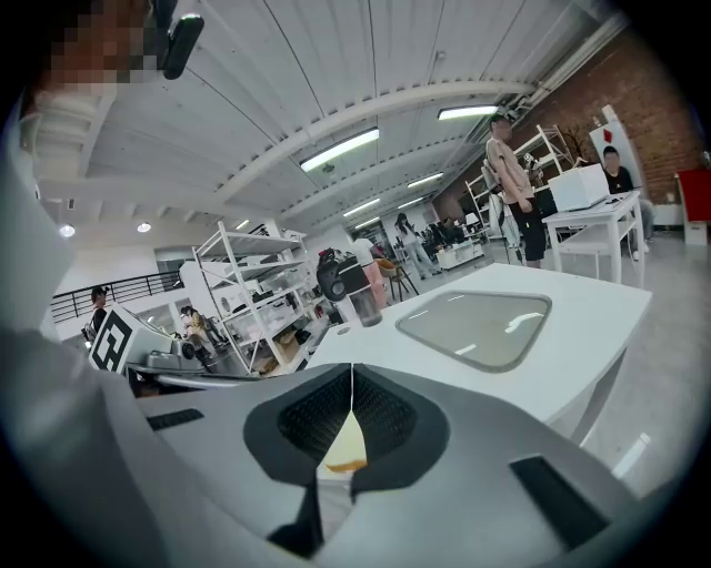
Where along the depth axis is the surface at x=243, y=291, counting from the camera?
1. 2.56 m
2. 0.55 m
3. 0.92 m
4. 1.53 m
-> 4
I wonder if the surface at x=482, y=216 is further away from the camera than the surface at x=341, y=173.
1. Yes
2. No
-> 1
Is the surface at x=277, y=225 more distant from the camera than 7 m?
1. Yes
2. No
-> 2
